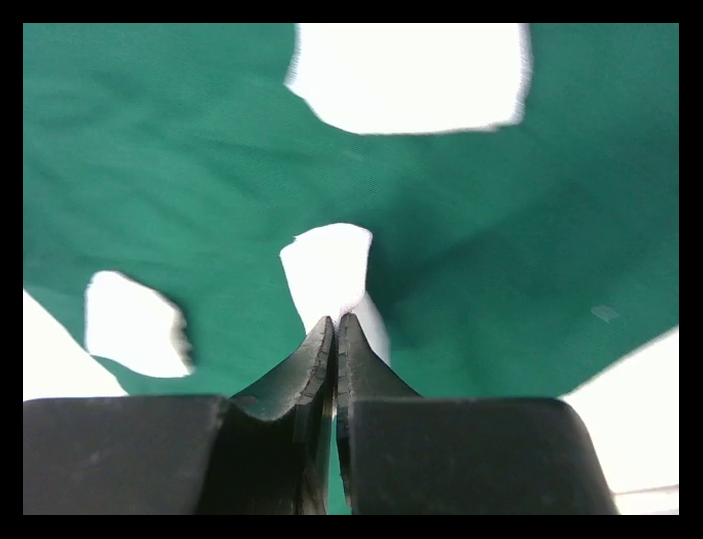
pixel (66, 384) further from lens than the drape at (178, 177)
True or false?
true
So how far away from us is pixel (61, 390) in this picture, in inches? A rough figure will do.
13 inches
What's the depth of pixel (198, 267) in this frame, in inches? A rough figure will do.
9 inches
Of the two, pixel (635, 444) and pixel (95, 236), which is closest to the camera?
pixel (635, 444)
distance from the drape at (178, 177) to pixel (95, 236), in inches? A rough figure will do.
3 inches
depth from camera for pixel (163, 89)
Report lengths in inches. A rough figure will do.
7 inches
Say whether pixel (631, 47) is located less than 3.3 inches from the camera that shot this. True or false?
false
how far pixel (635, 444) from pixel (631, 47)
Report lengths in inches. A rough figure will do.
6 inches
